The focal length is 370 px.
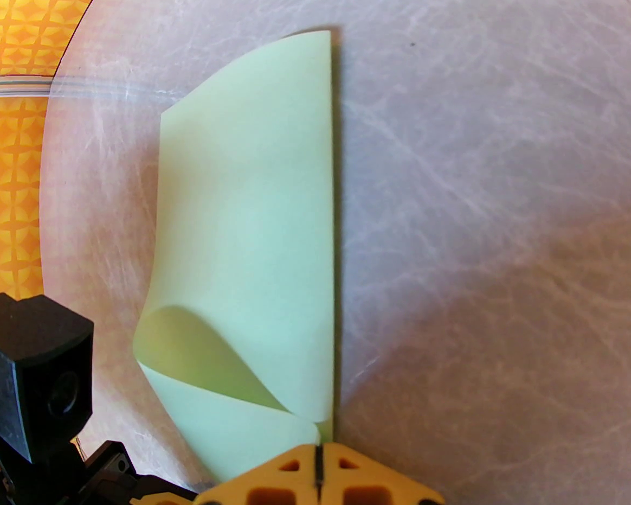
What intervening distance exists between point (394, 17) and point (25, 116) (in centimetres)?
75.7

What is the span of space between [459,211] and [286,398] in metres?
0.070

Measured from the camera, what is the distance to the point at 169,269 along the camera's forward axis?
0.136m

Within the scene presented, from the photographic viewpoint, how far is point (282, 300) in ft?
0.319

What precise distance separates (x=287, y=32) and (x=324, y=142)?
40mm

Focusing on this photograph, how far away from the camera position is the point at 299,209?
0.092 metres

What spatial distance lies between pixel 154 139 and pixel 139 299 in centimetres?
8.1

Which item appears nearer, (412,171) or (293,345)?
(412,171)

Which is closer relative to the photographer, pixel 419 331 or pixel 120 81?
pixel 419 331

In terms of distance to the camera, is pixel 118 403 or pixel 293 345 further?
pixel 118 403

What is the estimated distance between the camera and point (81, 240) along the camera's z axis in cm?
25.1

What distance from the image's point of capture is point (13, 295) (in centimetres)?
48.3

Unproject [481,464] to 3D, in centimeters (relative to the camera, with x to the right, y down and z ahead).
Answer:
(3.7, 4.7, 6.4)

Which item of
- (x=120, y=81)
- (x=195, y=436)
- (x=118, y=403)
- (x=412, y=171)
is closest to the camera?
(x=412, y=171)

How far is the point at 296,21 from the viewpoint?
3.52 inches

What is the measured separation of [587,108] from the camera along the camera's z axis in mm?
47

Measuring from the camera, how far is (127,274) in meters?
0.178

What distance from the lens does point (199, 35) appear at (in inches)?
4.83

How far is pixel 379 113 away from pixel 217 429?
0.122 m

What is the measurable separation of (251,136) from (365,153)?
38mm

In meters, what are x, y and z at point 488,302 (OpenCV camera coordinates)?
(0.033, 0.009, 0.064)

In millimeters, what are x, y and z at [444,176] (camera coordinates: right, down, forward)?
(26, -15, 68)

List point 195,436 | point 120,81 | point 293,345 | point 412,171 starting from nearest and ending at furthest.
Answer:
point 412,171, point 293,345, point 195,436, point 120,81
